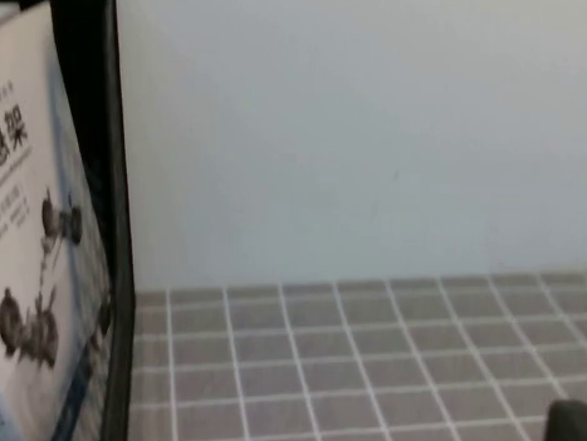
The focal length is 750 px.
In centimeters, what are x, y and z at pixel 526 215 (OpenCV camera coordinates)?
(21.2, -0.4, 69.4)

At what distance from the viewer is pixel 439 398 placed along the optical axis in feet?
1.86

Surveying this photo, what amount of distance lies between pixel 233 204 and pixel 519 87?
0.830 ft

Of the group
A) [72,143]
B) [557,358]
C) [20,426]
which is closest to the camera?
[20,426]

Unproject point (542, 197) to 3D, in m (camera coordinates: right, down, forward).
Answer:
(0.224, -0.020, 0.686)

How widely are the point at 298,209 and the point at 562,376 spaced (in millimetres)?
252

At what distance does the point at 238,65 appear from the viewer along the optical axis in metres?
0.57

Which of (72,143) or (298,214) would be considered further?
(298,214)

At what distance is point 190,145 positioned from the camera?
597 millimetres

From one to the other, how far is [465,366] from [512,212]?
0.16 m

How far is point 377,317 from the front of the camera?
654 mm

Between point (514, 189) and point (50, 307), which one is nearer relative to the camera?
point (50, 307)

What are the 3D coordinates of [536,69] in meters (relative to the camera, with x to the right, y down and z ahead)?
(0.195, -0.121, 0.618)

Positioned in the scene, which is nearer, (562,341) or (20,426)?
(20,426)

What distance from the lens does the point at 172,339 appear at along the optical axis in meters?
0.60

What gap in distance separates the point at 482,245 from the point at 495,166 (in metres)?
0.08

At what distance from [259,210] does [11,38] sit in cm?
26.8

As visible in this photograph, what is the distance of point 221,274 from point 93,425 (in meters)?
0.21

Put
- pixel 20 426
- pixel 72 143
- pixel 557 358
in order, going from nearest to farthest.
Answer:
pixel 20 426 → pixel 72 143 → pixel 557 358

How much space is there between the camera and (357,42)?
0.58m

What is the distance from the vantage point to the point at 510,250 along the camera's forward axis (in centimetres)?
71.3

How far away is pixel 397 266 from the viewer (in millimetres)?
700

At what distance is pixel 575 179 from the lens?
68.2cm
